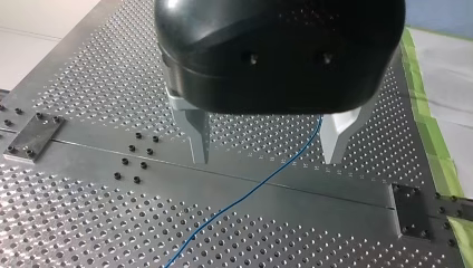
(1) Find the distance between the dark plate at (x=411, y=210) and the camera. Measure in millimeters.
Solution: Close to 555 millimeters.
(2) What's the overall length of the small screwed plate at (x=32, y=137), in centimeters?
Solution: 10.0 centimeters, roughly.
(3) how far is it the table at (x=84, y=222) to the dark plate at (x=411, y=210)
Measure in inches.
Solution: Somewhere around 19.8 inches.
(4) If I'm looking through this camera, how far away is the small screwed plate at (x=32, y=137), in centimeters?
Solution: That's 55.0 centimeters.
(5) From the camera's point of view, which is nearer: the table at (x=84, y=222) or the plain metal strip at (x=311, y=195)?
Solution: The table, I think.
